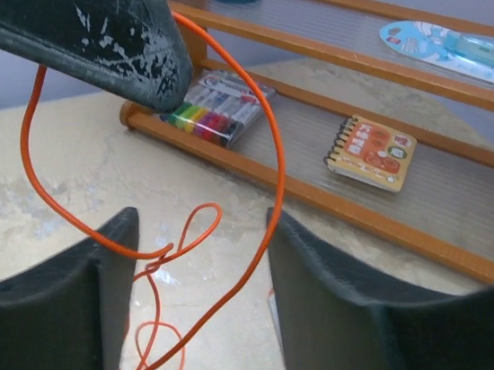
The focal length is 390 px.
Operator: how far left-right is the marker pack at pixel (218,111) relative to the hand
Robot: Right: 0.7 in.
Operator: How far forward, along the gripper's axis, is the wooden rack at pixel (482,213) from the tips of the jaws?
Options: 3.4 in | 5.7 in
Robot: 5.7 in
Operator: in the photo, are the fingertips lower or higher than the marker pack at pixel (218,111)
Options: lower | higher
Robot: lower
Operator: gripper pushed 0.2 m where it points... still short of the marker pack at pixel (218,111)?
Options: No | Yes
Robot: Yes
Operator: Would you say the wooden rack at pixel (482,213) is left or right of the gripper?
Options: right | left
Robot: right
